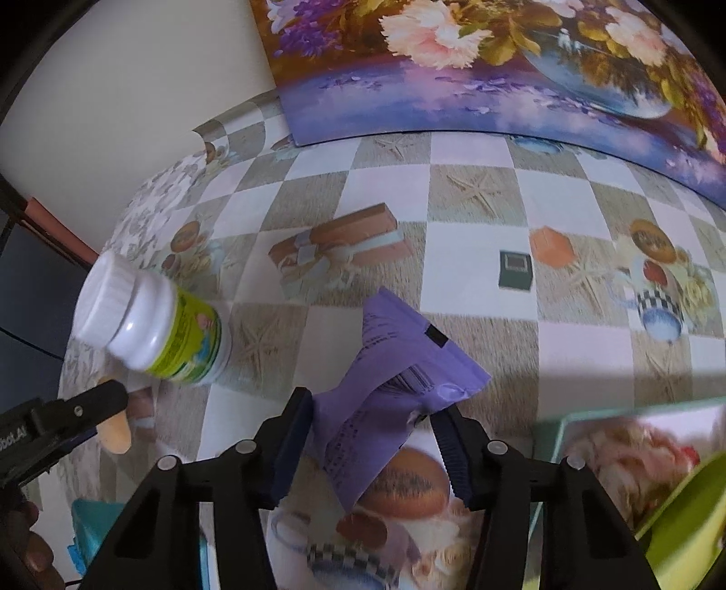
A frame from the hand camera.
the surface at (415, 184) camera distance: 183 mm
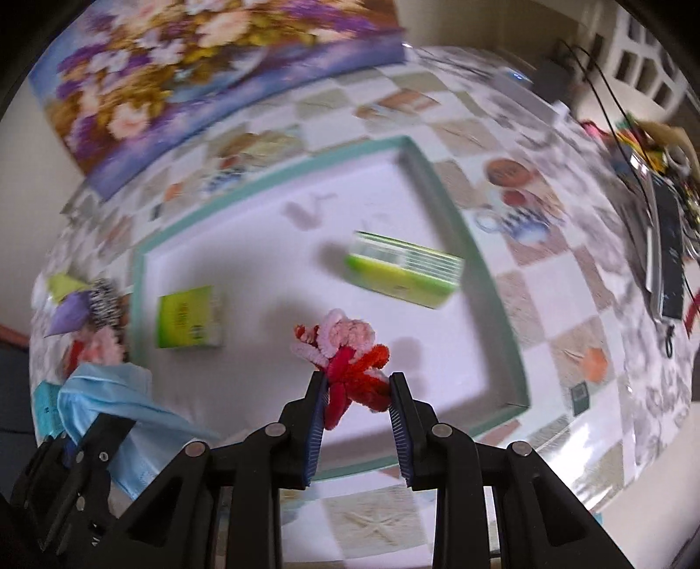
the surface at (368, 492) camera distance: 158 mm
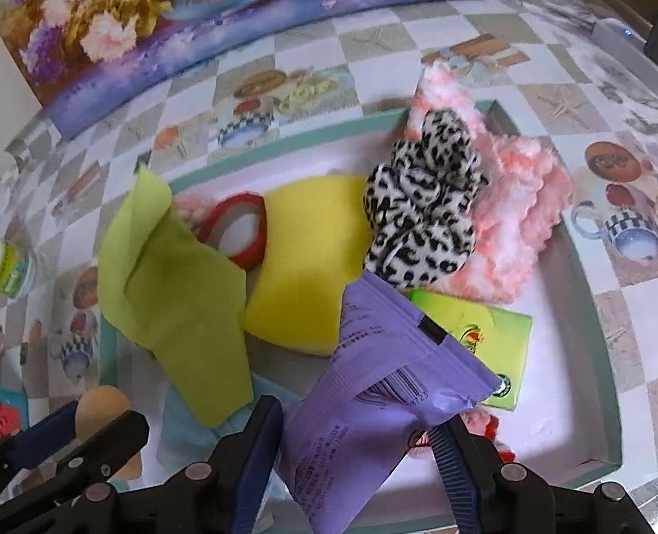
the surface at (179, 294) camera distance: 186 mm
